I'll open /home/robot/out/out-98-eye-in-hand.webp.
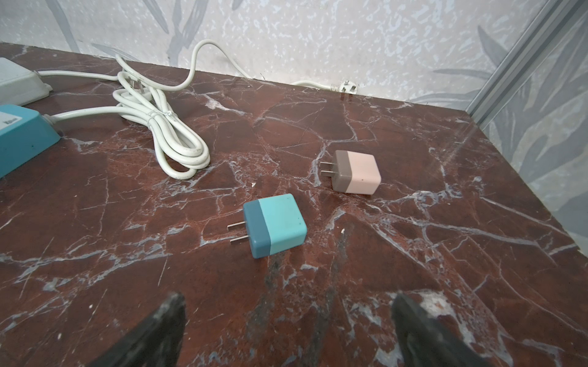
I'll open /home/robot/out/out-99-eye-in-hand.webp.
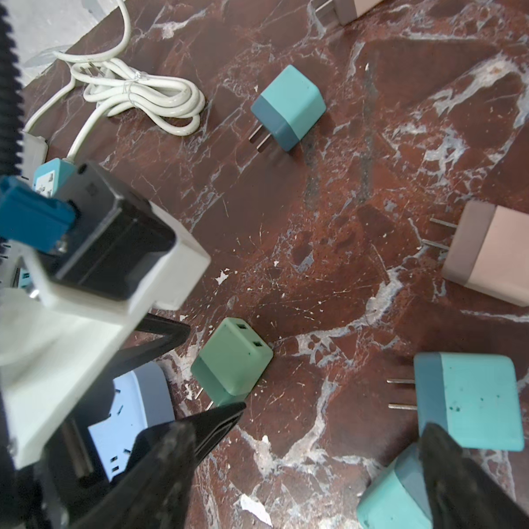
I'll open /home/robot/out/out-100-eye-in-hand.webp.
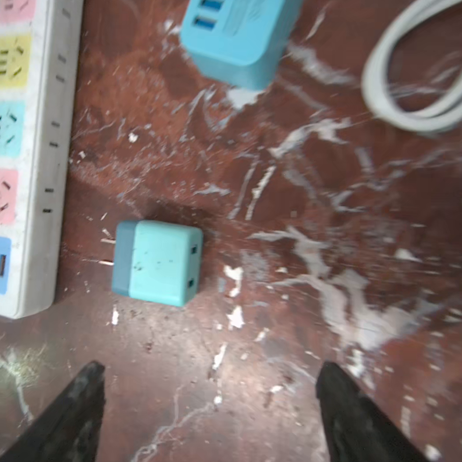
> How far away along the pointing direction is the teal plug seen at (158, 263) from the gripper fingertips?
~0.073 m
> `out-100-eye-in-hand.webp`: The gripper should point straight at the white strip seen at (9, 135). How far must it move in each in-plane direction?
Left 0.127 m / up 0.037 m
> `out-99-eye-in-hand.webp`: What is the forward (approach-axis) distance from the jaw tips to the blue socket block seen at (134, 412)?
~0.093 m
